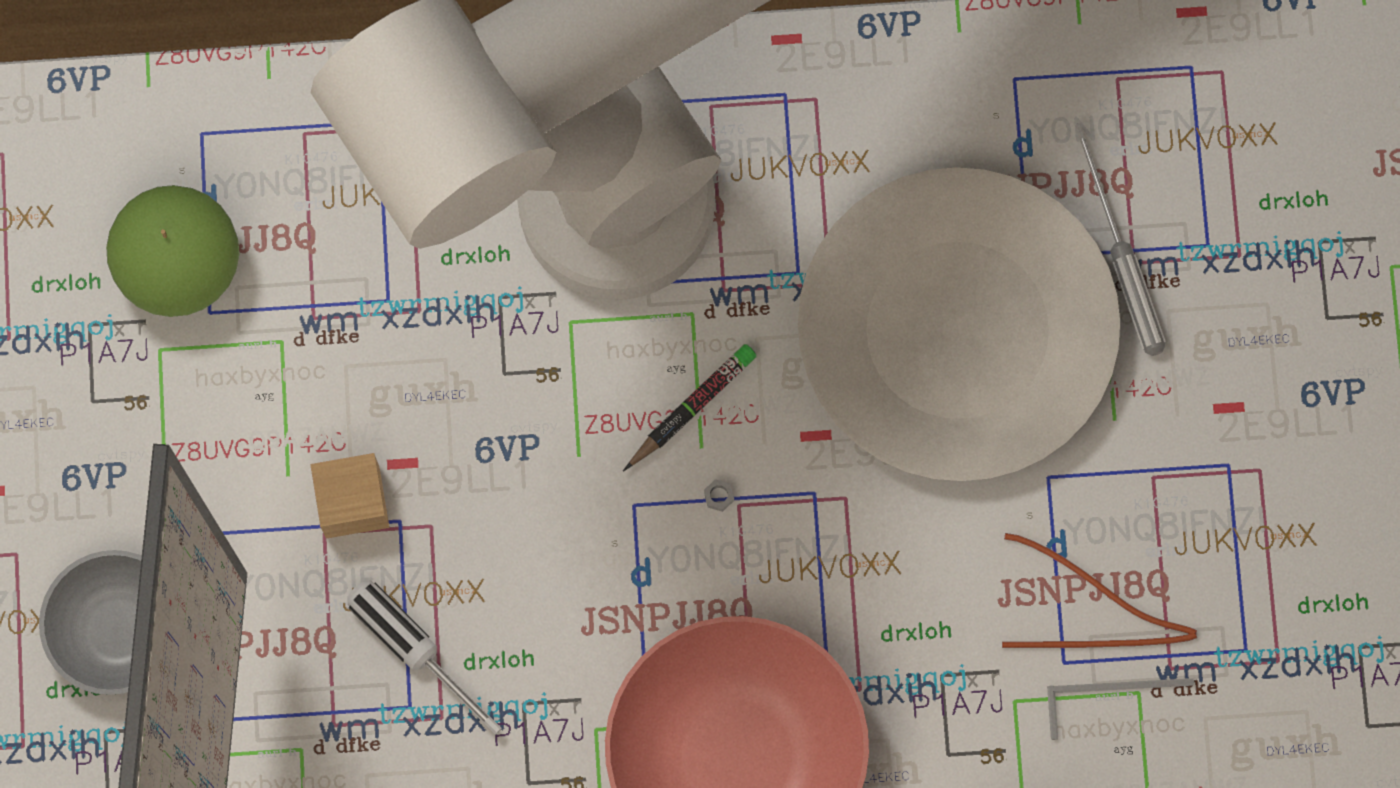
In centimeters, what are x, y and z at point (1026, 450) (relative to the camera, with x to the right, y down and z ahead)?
(19.2, 3.3, 267.3)

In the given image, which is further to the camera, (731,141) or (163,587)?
(731,141)

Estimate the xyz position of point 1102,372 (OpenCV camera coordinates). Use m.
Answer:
(0.237, -0.013, 2.681)

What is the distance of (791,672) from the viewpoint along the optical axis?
264.8 centimetres

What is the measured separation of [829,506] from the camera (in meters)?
2.69

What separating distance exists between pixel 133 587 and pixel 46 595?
0.173ft

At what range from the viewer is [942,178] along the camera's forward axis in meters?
2.71

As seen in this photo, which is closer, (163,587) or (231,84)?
(163,587)

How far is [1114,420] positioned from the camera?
269.5 cm

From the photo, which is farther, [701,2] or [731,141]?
[731,141]

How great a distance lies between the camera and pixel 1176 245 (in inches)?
106.98

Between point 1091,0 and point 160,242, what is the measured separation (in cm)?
57.9

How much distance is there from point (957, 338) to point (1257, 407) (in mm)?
182

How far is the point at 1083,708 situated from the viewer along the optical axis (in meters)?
2.66

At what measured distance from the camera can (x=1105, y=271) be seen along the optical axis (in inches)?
106.00

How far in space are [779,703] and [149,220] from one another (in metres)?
0.46

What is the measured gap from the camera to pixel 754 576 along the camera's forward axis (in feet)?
8.78
